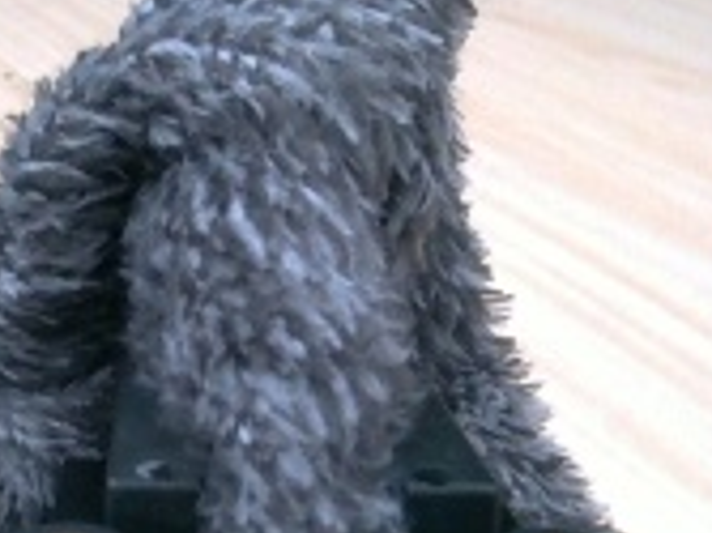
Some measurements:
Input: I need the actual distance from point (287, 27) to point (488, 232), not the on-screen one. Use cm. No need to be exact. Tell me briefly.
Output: Point (287, 27) and point (488, 232) sit about 27 cm from each other.
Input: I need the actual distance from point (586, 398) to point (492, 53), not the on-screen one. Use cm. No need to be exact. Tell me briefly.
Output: Point (586, 398) and point (492, 53) sit about 21 cm from each other.
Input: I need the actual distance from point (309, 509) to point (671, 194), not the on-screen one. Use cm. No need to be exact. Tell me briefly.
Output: Point (309, 509) and point (671, 194) sit about 32 cm from each other.
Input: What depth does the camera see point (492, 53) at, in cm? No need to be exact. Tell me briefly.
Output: From the lens, point (492, 53) is about 44 cm away.
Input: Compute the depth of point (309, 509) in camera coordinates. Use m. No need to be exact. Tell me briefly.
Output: Relative to the camera, point (309, 509) sits at a depth of 0.07 m.
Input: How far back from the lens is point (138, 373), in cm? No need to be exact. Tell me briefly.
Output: The depth of point (138, 373) is 8 cm.
